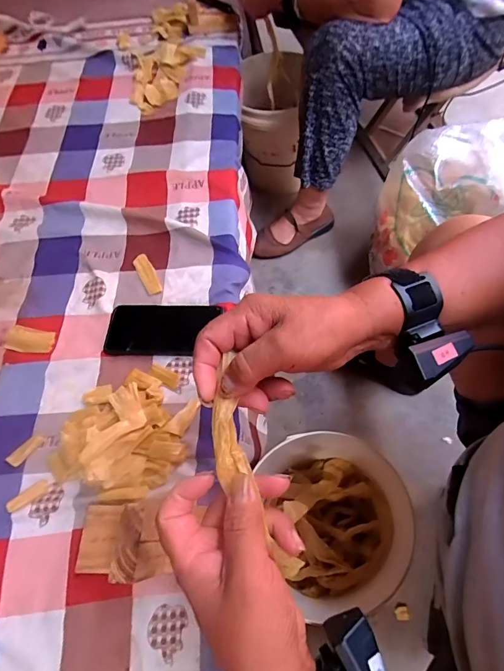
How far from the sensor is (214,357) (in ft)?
0.943

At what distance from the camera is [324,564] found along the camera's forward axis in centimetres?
59.1

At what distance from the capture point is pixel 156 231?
0.658m

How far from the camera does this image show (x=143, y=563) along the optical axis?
35.5 centimetres

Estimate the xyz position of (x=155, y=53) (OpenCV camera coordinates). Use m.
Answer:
(-0.191, -0.578, 0.846)

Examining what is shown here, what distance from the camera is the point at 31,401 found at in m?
0.552

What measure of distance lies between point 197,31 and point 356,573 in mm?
1089

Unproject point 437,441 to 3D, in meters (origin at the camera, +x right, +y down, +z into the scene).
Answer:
(0.400, 0.228, 0.772)

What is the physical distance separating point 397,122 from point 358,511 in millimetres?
1112

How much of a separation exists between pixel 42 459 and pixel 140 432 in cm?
12.7

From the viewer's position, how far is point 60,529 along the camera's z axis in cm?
46.5

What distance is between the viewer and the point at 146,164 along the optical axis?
2.366ft

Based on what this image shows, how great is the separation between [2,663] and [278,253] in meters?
0.887

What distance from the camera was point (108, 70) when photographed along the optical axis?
860mm

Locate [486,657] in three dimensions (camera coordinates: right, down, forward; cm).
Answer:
(17.4, 23.9, 25.6)

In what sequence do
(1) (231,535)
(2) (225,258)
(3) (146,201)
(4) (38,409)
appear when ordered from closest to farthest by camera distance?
(1) (231,535), (4) (38,409), (2) (225,258), (3) (146,201)

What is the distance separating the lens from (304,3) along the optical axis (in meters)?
0.744

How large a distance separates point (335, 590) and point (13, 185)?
886 mm

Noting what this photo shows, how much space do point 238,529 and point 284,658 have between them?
0.079m

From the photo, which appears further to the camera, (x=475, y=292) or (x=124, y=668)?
(x=124, y=668)

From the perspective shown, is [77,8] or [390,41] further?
[77,8]

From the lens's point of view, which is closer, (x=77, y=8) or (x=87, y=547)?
(x=87, y=547)

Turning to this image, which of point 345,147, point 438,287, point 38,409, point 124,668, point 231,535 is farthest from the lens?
point 345,147
